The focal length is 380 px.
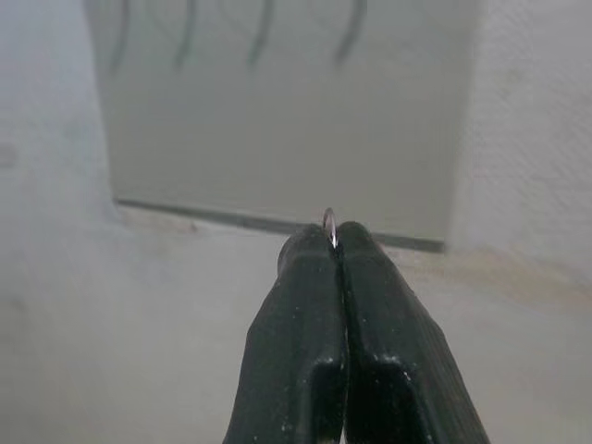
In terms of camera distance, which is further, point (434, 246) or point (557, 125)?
point (434, 246)

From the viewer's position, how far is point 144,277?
1.039 ft

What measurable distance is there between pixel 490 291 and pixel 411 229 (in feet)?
0.183

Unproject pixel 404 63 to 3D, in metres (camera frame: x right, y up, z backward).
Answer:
(0.053, 0.076, -0.182)

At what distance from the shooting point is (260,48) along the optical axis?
0.675 ft

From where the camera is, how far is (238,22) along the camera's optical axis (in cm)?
20.5

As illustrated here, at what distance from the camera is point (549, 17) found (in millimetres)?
154

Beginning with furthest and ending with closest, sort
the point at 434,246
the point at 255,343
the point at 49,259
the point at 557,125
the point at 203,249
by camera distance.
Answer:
the point at 49,259, the point at 203,249, the point at 434,246, the point at 557,125, the point at 255,343

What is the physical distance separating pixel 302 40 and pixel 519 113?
112 mm

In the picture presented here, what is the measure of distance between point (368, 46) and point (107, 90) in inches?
7.04

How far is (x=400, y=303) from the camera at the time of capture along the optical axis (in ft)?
0.212

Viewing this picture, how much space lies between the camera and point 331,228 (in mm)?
92

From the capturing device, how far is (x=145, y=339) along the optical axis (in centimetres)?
34.9

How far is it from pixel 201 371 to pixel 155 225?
14.0cm

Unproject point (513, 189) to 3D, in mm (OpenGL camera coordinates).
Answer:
(108, 15, -185)

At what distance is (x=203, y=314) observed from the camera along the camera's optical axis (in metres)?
0.305

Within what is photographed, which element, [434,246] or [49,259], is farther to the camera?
[49,259]

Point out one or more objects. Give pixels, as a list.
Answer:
- thin silver metal key ring (327, 223)
